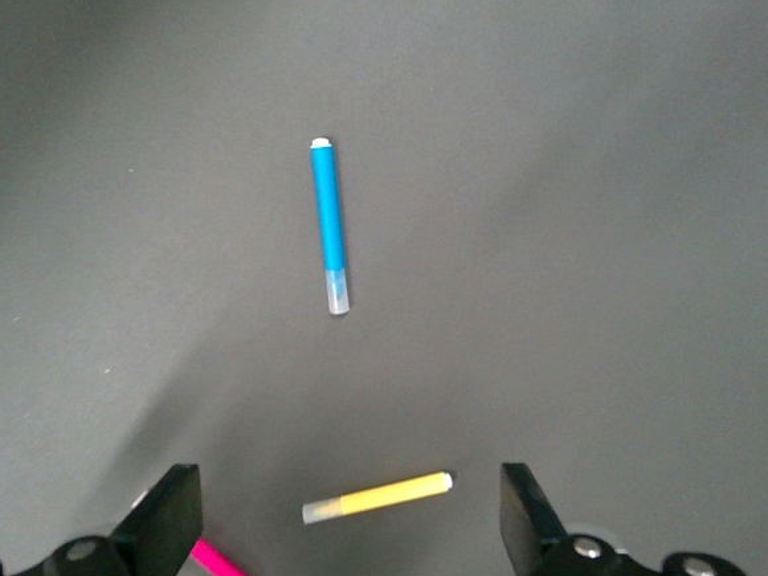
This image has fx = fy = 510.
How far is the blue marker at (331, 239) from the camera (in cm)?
38.9
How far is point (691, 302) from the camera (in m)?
0.41
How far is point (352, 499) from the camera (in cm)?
44.7
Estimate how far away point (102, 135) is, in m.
0.38
